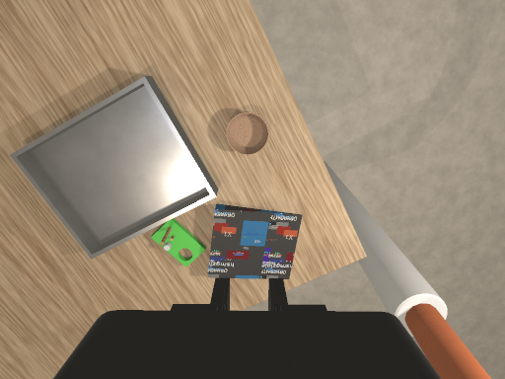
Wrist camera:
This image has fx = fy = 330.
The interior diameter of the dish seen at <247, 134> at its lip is 6 centimetres.
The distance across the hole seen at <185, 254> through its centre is 2 centimetres.
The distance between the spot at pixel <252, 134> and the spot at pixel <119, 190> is 22 centimetres.
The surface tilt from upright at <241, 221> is 81 deg.
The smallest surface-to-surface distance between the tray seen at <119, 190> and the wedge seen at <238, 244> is 2 centimetres.
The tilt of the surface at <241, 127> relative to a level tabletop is 0 deg.
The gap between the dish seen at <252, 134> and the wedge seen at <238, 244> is 9 centimetres.
